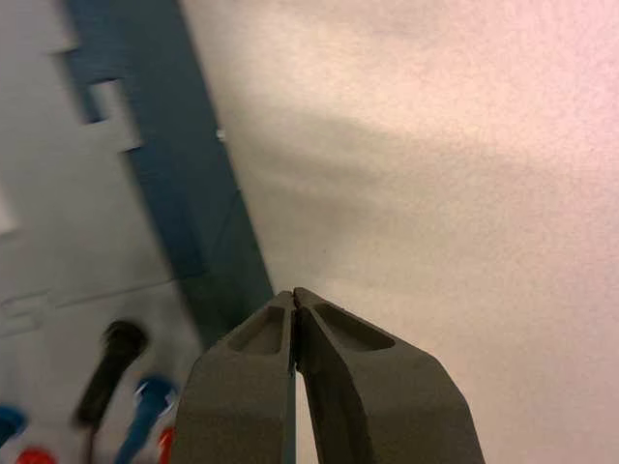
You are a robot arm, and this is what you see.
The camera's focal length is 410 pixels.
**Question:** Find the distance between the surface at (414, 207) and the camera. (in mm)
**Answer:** around 204mm

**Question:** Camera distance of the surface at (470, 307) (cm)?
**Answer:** around 22.8cm

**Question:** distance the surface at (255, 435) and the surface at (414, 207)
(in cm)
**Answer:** around 15.5cm

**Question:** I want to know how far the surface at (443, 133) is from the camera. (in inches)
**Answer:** around 7.5in

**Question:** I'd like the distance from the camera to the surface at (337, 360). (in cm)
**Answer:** around 8.7cm

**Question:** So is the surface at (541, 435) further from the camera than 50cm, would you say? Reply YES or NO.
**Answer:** NO

